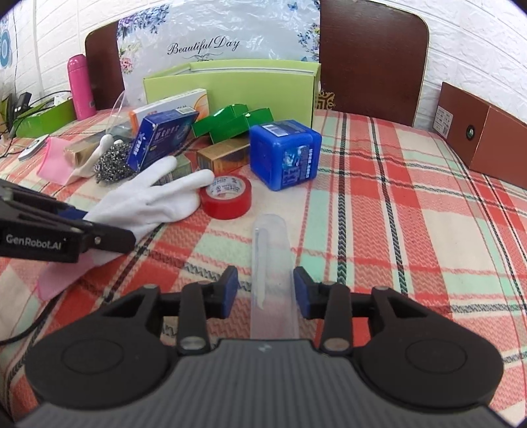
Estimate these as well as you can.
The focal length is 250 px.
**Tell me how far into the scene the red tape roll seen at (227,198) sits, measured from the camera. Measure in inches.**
8.2

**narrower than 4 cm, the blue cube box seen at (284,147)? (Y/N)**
N

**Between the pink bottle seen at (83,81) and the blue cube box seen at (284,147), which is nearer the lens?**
blue cube box

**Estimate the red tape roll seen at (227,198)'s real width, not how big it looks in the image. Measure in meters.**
0.045

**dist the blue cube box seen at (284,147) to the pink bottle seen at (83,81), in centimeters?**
64.7

